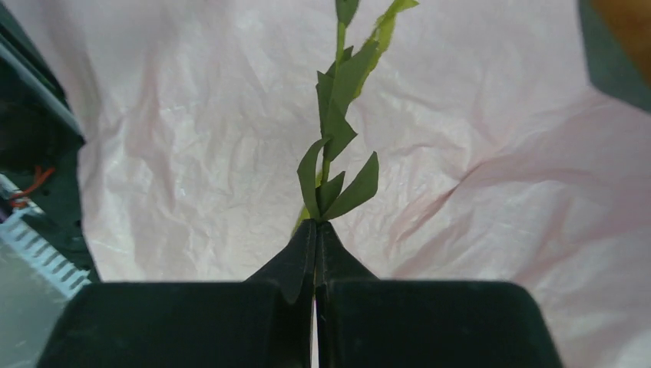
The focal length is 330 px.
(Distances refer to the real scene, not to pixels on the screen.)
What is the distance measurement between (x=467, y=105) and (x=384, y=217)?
0.15 meters

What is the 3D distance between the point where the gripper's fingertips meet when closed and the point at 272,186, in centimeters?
18.8

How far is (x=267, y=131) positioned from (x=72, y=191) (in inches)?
7.45

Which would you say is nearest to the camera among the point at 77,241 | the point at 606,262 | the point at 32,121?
the point at 606,262

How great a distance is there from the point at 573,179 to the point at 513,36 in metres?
0.16

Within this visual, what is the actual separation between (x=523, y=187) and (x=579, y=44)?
18.5cm

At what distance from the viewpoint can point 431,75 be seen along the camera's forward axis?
1.125ft

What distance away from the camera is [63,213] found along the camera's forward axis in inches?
12.11

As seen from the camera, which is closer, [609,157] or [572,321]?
[572,321]

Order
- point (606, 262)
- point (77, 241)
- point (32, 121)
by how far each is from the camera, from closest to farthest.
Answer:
point (606, 262)
point (32, 121)
point (77, 241)

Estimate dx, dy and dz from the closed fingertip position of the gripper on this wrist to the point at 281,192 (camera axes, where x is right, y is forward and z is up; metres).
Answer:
(-0.037, 0.182, 0.014)

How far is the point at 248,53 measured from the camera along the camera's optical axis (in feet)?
1.06

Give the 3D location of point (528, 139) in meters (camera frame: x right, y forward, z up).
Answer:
(0.221, 0.352, 0.053)

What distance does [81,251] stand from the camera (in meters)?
0.31

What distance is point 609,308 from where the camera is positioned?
23.2cm

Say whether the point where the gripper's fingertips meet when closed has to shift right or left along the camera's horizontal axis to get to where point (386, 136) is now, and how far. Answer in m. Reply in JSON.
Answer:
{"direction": "right", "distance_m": 0.069}

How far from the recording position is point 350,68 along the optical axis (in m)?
0.13

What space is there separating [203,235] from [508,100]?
0.35m

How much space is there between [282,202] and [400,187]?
0.397ft

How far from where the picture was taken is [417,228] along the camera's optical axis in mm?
343

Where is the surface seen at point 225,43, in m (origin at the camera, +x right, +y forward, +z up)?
(-0.093, 0.318, 0.140)

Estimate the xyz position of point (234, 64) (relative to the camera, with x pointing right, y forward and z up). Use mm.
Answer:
(-84, 320, 120)

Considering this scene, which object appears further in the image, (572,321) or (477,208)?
(477,208)

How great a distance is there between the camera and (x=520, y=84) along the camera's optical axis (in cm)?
35.6

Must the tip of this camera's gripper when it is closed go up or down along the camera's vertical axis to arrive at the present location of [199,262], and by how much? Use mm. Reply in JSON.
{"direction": "down", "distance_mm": 55}

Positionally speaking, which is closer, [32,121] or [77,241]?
[32,121]

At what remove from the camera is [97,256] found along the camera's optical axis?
0.29m
